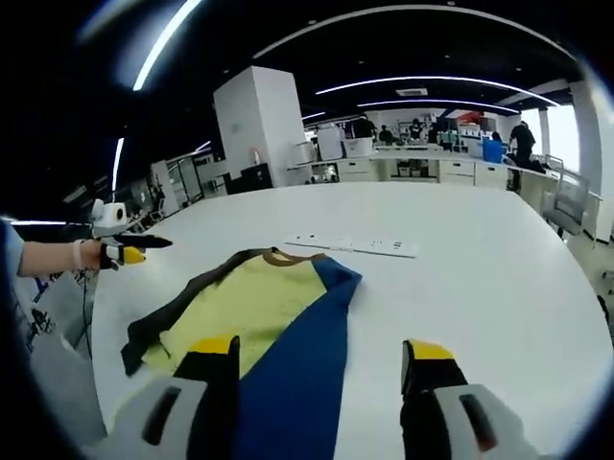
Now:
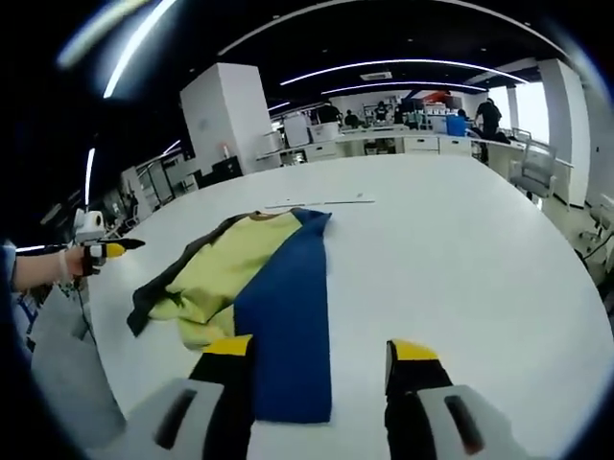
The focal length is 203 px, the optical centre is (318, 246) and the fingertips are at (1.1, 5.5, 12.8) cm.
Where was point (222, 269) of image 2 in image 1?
[226, 327]
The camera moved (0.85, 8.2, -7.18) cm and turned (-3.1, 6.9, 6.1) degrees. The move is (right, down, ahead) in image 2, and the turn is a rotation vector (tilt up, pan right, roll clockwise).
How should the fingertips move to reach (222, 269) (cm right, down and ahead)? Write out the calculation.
Match in image 1: (226, 327)
Lens distortion: too large to triangulate
Depth ≈ 31.2 cm
Right of the camera ≈ -16.1 cm
Down from the camera ≈ 3.9 cm
From the fingertips = (right, down, depth) − fingertips = (-16.1, 3.9, 31.2) − (1.1, 5.5, 12.8) = (-17.2, -1.6, 18.4) cm
Between the fingers? no
